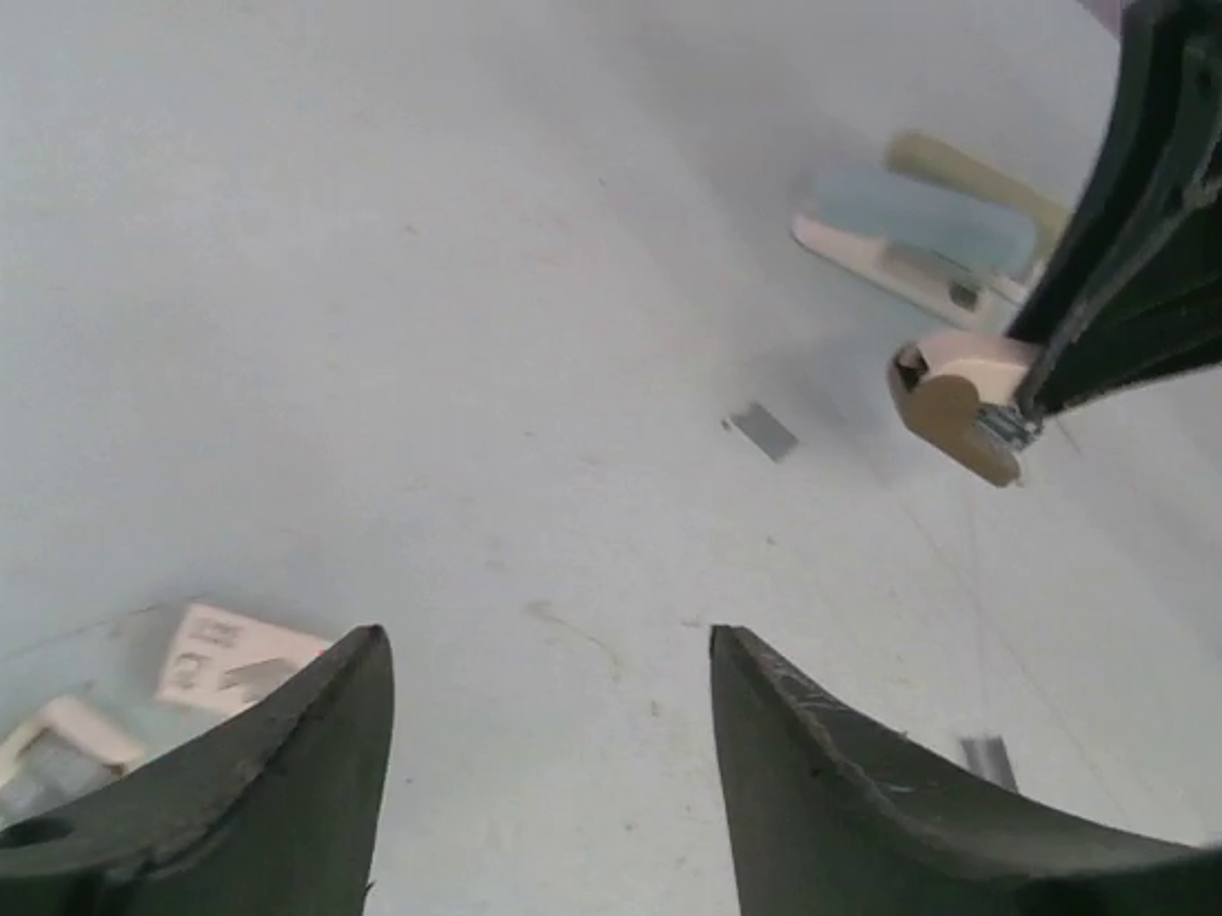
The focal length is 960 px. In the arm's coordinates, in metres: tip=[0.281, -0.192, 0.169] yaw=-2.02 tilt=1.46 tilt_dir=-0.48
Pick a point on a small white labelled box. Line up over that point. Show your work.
Small white labelled box: at (218, 657)
Going straight down, the gripper lands at: (435, 886)
Error right in the picture ≈ -0.070 m
Error up in the picture ≈ 0.058 m
Picture right, in the arm's axes = (cos(yaw), sin(yaw)) = (cos(-2.02), sin(-2.02)) = (-0.434, -0.901)
Picture up, in the arm's axes = (-sin(yaw), cos(yaw)) = (0.901, -0.434)
Move = error right × picture right + error up × picture up = -0.070 × (-0.434, -0.901) + 0.058 × (0.901, -0.434) = (0.083, 0.038) m
New position = tip + move = (0.281, -0.192) + (0.083, 0.038) = (0.364, -0.154) m
Length of the move = √(0.083² + 0.038²) = 0.091 m
Lined up before moving (within 0.02 m)? 0.091 ≥ 0.02, so no
